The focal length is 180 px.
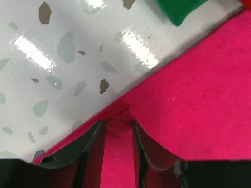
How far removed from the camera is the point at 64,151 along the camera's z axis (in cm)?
8.4

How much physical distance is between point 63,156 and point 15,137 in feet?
0.330

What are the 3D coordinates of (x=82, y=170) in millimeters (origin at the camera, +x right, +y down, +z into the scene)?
(-17, 31, 71)

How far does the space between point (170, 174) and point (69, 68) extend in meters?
0.116

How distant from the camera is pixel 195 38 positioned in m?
0.138

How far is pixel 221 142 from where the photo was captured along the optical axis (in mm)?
177

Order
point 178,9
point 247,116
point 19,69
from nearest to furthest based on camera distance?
point 178,9 → point 19,69 → point 247,116

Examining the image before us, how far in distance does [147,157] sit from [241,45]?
12.6 cm

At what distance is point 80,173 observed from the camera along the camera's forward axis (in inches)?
2.73

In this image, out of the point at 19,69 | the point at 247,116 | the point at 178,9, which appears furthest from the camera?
the point at 247,116

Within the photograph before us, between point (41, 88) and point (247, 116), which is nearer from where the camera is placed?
point (41, 88)

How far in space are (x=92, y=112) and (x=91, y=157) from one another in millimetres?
65

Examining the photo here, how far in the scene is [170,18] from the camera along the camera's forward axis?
0.113 m

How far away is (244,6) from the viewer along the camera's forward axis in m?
0.133

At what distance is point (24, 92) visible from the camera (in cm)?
13.8

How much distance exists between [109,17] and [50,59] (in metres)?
0.053

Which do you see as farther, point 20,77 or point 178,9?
point 20,77

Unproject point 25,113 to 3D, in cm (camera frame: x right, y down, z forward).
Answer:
(-8.1, 1.6, 14.4)

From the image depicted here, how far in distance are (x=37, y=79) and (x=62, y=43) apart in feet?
0.113

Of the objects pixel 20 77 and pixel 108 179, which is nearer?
pixel 20 77

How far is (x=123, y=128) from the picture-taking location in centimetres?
15.8

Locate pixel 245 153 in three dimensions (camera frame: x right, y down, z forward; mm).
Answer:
(130, 64, 186)

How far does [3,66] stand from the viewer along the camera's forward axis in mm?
129
